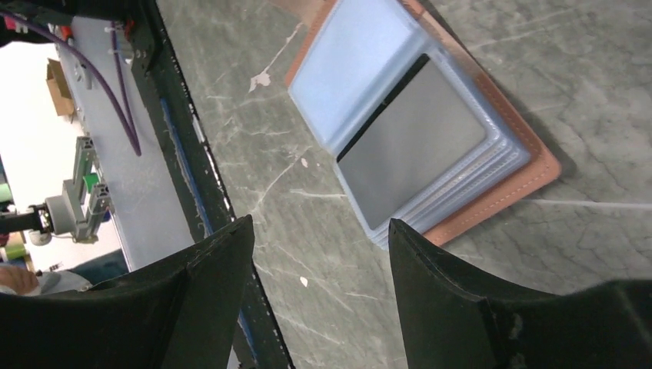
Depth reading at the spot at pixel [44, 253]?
185.8 cm
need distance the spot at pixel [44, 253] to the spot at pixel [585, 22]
248.0 cm
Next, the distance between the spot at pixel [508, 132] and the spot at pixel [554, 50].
3.8 cm
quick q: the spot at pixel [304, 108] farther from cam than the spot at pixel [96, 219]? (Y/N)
N
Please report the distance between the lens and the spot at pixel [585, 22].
13.0 cm
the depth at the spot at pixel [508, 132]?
14.3 cm
